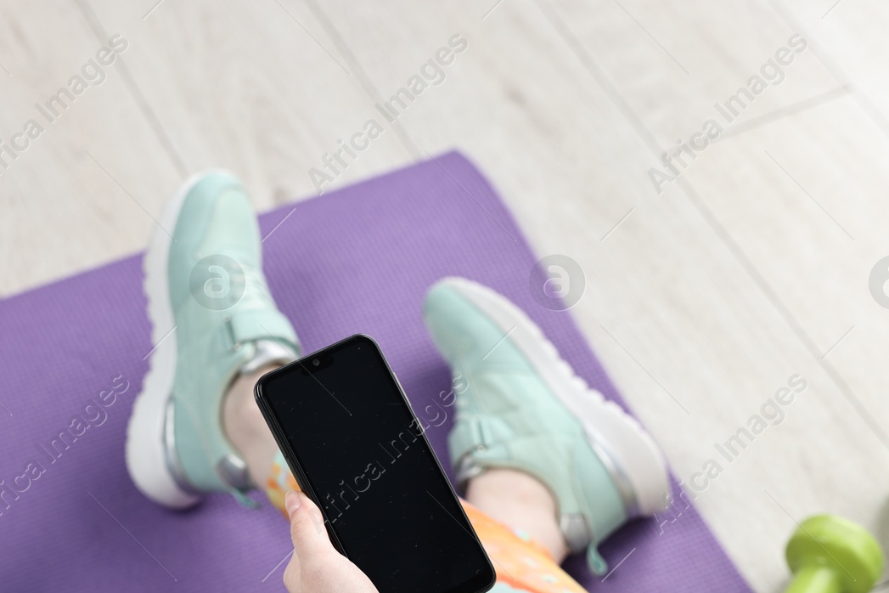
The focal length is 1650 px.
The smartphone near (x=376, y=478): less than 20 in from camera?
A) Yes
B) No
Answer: B
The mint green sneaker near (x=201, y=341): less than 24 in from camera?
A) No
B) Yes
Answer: A
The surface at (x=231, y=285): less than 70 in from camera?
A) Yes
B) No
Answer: A
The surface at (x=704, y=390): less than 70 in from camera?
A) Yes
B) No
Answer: A
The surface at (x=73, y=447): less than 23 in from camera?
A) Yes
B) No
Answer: B
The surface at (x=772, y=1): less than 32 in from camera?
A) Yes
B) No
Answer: B
